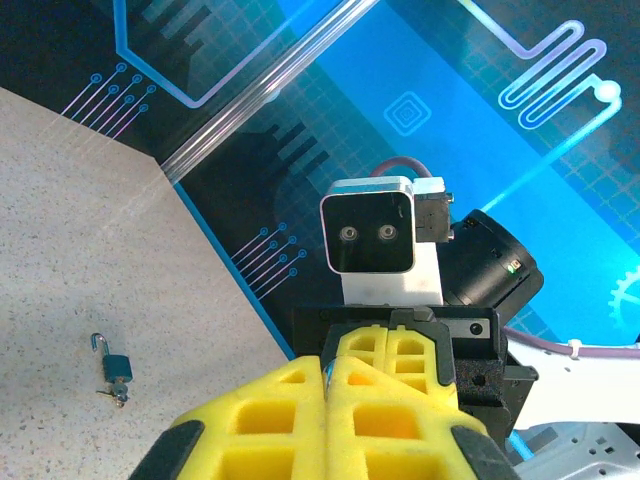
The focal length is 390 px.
Operator: What's the range from the camera to point [271, 93]? Use cm. Roughly is fine.
Robot: 86
Operator: Point [326, 100] nearer to the lens than point [546, 376]? True or false?
Robot: False
Operator: Is point [252, 24] nearer to the point the photo was taken from than point [78, 367]? True or false?
Robot: False
Operator: If you measured straight from point [546, 376] to point [271, 93] with a ruler, what would you get? Use cm. Roughly is fine.
Robot: 77
